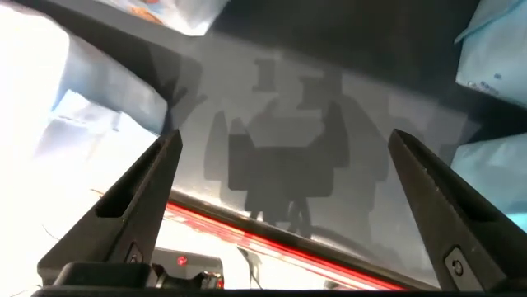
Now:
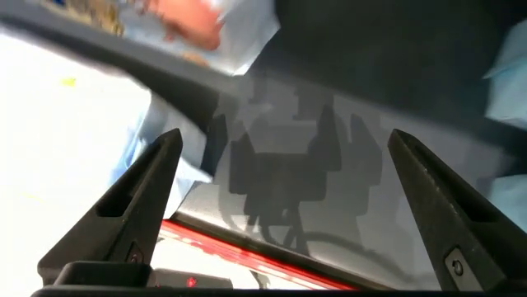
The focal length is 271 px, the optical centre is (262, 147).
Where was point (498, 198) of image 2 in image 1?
[459, 165]
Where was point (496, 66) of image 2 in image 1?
[469, 27]
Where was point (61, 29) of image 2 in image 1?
out of view
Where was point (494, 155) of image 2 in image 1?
[460, 122]
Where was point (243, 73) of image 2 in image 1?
[202, 34]
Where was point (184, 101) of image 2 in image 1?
[144, 64]
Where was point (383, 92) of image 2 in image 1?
[349, 57]
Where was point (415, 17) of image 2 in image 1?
out of view
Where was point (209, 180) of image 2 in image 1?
hidden
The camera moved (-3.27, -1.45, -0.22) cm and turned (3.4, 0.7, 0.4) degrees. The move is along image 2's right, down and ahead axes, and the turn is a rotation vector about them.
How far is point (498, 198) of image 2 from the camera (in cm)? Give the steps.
Same point in image 1: (459, 165)
Lens distortion: small
With the camera's turn undone = (459, 165) rotated by (-3.4, -0.7, -0.4) degrees = (455, 180)
Shift in x = 455 - 498 = -43 px
Pixels from centre = 455 - 262 = 193 px
Depth = (focal length × move right - pixels from centre × move ahead) / shift = (271 × (-3.27) - 193 × (-0.22)) / (-43) = (-886.17 - (-42.46)) / (-43) = -843.71 / (-43) = 19.6 cm
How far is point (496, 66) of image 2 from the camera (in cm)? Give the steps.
Same point in image 1: (469, 27)
Lens distortion: small
With the camera's turn undone = (469, 27) rotated by (-3.4, -0.7, -0.4) degrees = (458, 45)
Shift in x = 458 - 496 = -38 px
Pixels from centre = 458 - 262 = 196 px
Depth = (focal length × move right - pixels from centre × move ahead) / shift = (271 × (-3.27) - 196 × (-0.22)) / (-38) = (-886.17 - (-43.12)) / (-38) = -843.05 / (-38) = 22.2 cm
